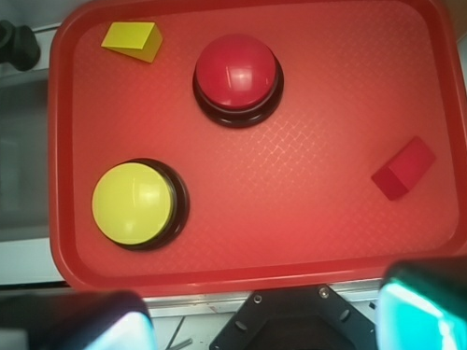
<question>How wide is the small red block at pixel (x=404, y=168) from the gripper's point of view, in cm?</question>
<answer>About 3.7 cm.</answer>
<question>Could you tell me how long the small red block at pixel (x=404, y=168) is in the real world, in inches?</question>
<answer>around 2.7 in</answer>
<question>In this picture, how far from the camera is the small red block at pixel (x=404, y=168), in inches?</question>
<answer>That's 12.3 in.</answer>
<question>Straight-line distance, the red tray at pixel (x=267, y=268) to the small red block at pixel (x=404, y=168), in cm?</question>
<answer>That's roughly 17.4 cm.</answer>
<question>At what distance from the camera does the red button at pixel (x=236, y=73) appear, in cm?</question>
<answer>It's roughly 29.8 cm from the lens.</answer>
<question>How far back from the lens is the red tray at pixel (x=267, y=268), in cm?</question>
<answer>The red tray at pixel (x=267, y=268) sits about 31.6 cm away.</answer>
